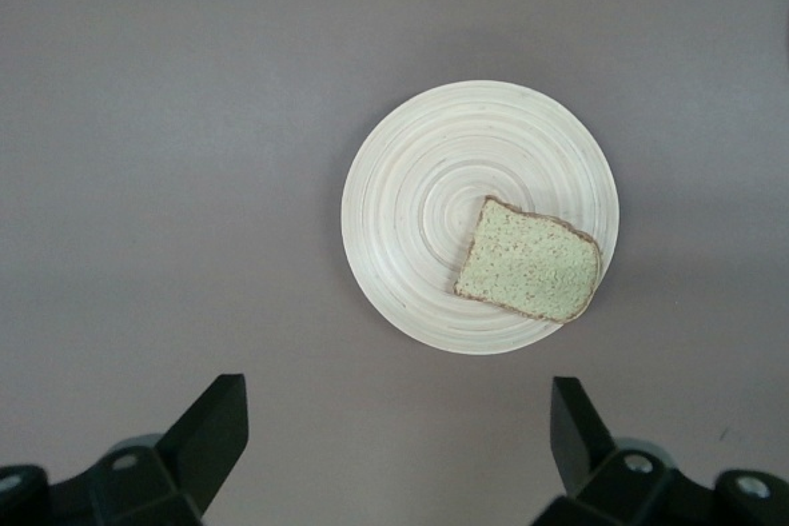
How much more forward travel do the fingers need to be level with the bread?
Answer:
around 0.403 m
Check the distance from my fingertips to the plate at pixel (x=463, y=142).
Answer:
around 0.442 m
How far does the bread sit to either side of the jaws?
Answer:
right: 0.124 m
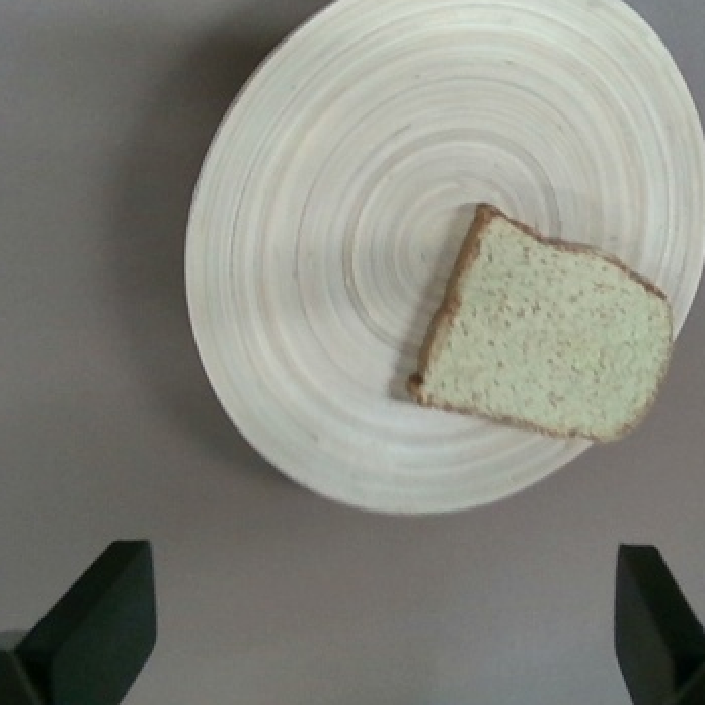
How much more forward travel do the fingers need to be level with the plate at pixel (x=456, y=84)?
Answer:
around 0.255 m
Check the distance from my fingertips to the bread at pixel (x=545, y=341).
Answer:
around 0.303 m
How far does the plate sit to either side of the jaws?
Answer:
right: 0.022 m
